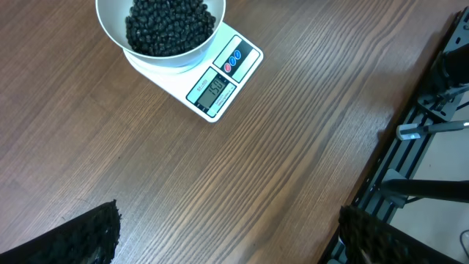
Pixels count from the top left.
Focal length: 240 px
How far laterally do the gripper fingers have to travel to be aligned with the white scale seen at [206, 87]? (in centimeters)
4.6 cm to the left

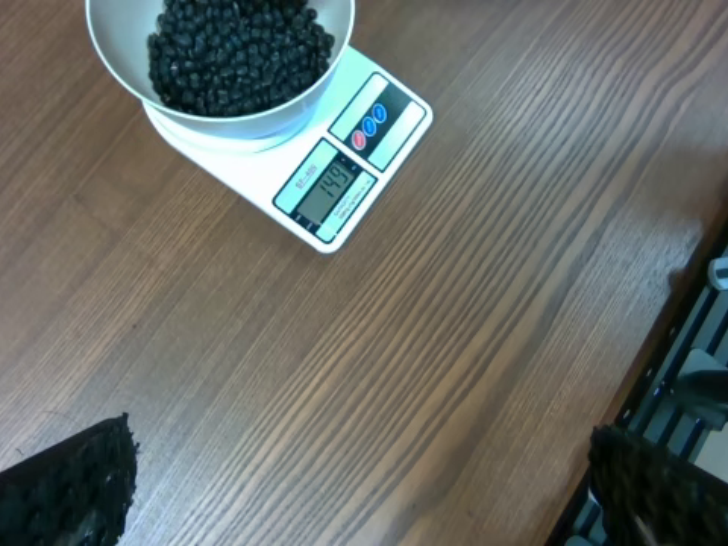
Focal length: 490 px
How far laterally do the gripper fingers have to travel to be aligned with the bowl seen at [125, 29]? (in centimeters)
16.9 cm to the left

